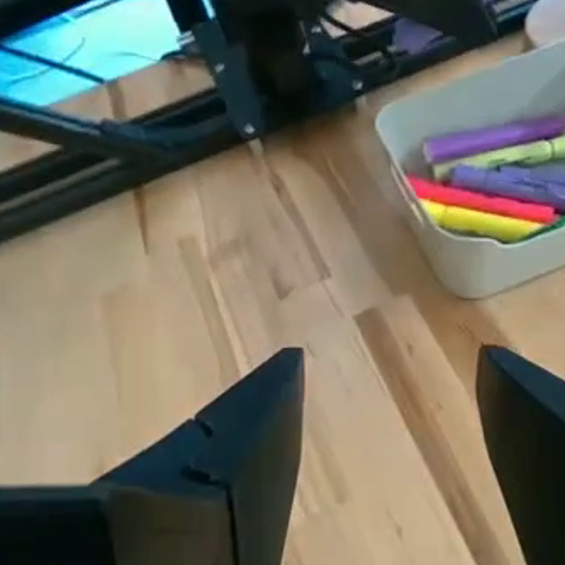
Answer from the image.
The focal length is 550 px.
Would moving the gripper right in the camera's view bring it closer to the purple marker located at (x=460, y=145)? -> yes
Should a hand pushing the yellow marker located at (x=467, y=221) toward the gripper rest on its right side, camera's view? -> yes
